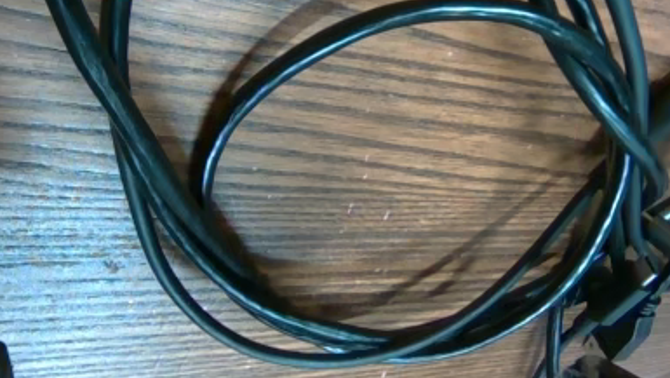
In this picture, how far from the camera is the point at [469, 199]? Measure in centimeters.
The camera is 17.1 cm from the point at [469, 199].
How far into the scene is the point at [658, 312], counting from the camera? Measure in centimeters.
The depth is 26.2 cm.
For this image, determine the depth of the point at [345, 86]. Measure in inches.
Roughly 5.3 in.
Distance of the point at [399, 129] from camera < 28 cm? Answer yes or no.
Yes.
